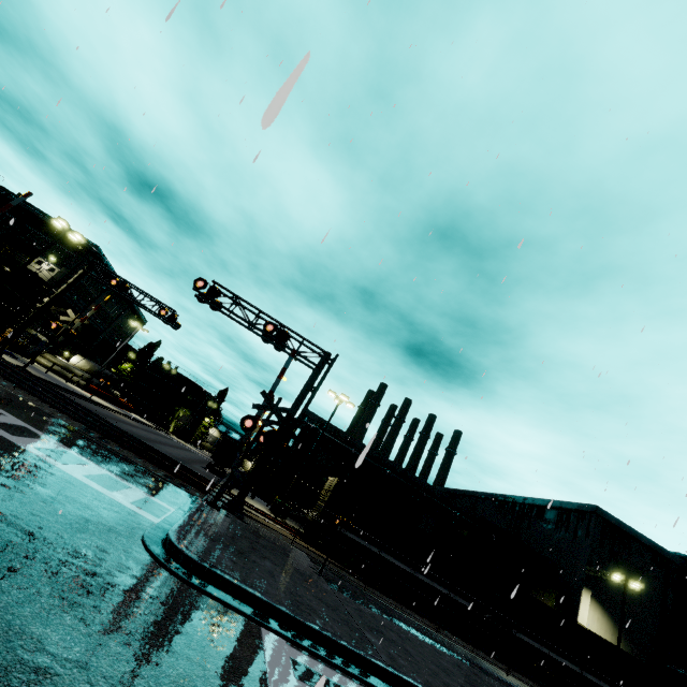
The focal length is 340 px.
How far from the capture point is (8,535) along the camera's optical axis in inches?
175

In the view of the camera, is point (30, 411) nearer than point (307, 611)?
No

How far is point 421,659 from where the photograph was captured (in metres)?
9.21

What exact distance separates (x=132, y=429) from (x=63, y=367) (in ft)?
71.4

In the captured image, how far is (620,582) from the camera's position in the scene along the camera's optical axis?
114 feet

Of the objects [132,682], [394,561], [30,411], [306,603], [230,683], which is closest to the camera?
[132,682]

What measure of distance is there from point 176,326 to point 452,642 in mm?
26486

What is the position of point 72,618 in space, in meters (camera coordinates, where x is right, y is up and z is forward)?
(-2.89, -2.93, 3.66)

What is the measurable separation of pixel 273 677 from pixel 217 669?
1013 mm

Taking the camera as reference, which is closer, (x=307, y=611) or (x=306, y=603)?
(x=307, y=611)

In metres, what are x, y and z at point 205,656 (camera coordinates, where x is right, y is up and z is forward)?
(-1.76, -3.98, 4.37)

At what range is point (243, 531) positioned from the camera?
40.5 ft

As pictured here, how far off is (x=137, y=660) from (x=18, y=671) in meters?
1.21

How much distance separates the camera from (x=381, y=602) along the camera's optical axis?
52.8ft

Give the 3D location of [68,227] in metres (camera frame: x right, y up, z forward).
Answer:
(-20.44, 8.65, 25.50)

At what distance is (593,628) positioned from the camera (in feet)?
106

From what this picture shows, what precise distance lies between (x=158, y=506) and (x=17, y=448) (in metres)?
3.90

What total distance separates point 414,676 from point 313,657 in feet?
9.34

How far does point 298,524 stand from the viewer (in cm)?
3294

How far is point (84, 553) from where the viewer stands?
5.12m

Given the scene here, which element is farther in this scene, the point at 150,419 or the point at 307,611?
the point at 150,419

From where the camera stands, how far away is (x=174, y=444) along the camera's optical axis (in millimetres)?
47219

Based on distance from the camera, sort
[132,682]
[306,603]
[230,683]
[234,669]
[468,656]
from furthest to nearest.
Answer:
[468,656] > [306,603] > [234,669] > [230,683] > [132,682]
